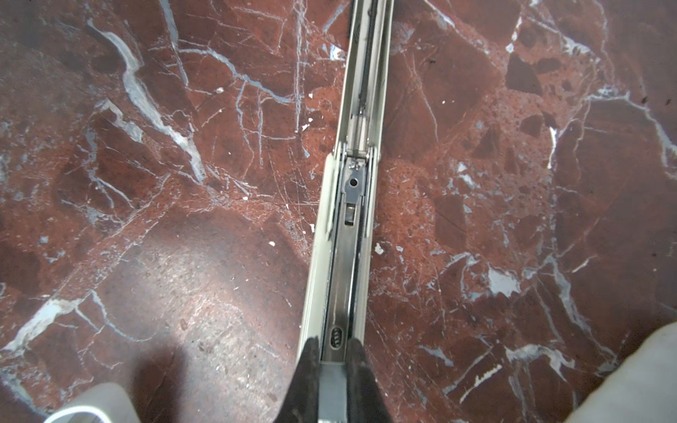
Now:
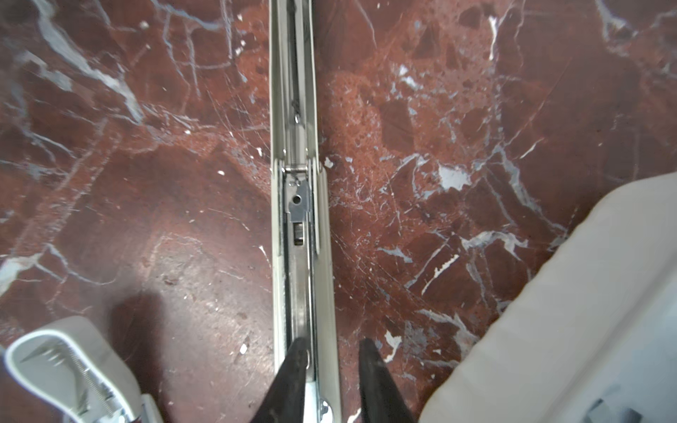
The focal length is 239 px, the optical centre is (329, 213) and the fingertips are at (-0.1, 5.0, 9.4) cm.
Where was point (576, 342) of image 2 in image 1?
out of view
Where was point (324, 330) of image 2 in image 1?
out of view
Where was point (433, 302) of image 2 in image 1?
[471, 413]
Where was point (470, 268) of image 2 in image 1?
[512, 382]
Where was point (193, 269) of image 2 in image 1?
[229, 339]
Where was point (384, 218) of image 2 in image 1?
[428, 314]
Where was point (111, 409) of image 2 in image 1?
out of view
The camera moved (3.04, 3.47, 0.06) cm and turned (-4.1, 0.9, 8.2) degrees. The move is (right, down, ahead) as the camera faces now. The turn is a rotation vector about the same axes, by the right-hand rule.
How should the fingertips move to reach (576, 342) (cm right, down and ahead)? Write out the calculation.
Same point in image 1: out of view, so can't triangulate
Estimated depth ≈ 9.1 cm
Right of the camera ≈ 9.5 cm
Down from the camera ≈ 4.6 cm
Offset = (right, down, depth) - fingertips = (9.5, 4.6, 9.1) - (-0.1, 5.0, 9.4) = (9.6, -0.4, -0.3) cm
Between the fingers? no
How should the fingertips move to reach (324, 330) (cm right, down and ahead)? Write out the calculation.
Same point in image 1: out of view, so can't triangulate
Estimated depth ≈ 12.6 cm
Right of the camera ≈ -0.3 cm
Down from the camera ≈ 5.8 cm
Offset = (right, down, depth) - fingertips = (-0.3, 5.8, 12.6) - (-0.1, 5.0, 9.4) = (-0.2, 0.8, 3.2) cm
Between the fingers? no
